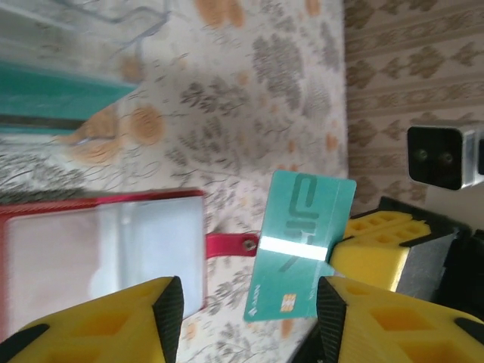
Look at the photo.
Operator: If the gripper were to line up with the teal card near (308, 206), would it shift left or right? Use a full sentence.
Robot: The teal card lies to the gripper's right.
